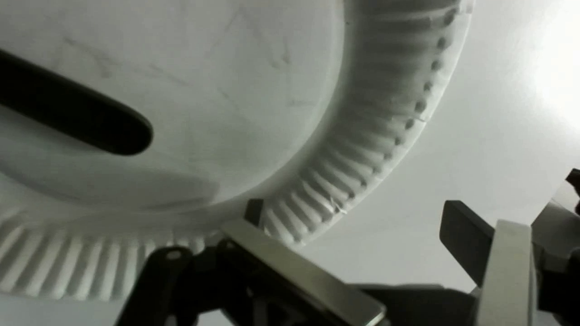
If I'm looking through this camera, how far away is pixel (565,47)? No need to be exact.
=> 163 mm
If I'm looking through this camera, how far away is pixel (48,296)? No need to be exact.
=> 140 mm
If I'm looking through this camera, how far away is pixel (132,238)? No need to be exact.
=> 153 mm
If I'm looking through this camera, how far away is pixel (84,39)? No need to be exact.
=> 108 mm
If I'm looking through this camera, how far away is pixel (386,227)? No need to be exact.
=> 215 mm
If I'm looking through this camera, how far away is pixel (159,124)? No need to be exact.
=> 131 mm
